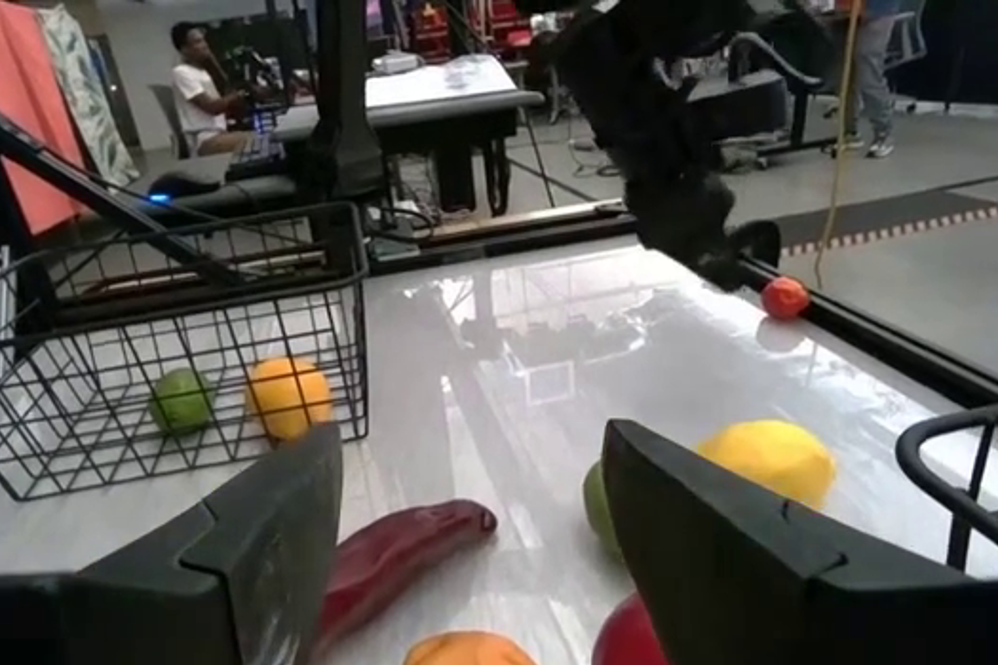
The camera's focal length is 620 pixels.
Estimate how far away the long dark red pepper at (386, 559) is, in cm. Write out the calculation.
Real span ≈ 3.3 cm
Opposite edges: (365, 529), (407, 588)
Apparent span = √((407 - 365)² + (588 - 529)²) = 72 px
Depth = focal length · real span / apparent span = 620 · 3.3 / 72 = 28.4 cm
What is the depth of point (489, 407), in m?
0.44
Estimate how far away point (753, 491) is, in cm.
7.7
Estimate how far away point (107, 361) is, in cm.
60.3
